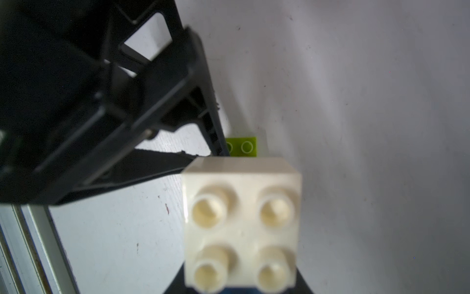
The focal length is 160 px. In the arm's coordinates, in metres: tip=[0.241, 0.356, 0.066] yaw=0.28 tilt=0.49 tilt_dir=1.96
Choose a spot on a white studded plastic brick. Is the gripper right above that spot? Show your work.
White studded plastic brick: pixel (241, 229)
Where the gripper would land: (239, 206)
Gap right in the picture ~ 0.005 m
Gap up in the picture ~ 0.024 m, after correcting for the viewing angle (in raw pixels, the point is below the landing spot)
Picture right, in the arm's axes = (cos(yaw), sin(yaw)) = (cos(0.28), sin(0.28)) = (0.961, 0.276)
Picture up, in the arm's axes = (-sin(yaw), cos(yaw)) = (-0.276, 0.961)
Move = gap right * picture right + gap up * picture up = 0.005 * (0.961, 0.276) + 0.024 * (-0.276, 0.961) = (-0.002, 0.024) m
New position = tip + move = (0.241, 0.356) + (-0.002, 0.024) = (0.239, 0.380) m
Distance to move = sqrt((-0.002)**2 + 0.024**2) = 0.024 m
Lined up (within 0.02 m)? 0.024 >= 0.02, so no
